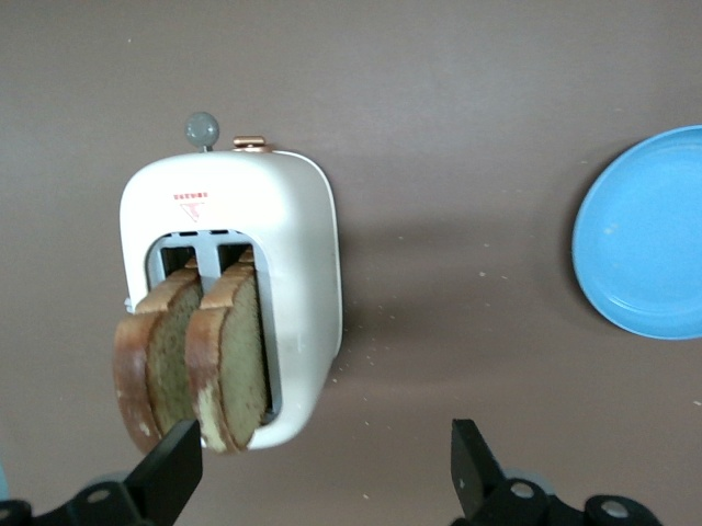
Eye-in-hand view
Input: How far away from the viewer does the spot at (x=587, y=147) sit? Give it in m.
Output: 0.398
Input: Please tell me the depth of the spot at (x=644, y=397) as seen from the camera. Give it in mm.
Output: 449
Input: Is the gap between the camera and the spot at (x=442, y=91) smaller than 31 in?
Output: Yes.
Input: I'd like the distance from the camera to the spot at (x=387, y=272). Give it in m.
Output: 0.444
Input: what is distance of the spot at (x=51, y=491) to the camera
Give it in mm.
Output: 553
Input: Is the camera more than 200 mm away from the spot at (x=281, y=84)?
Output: Yes.
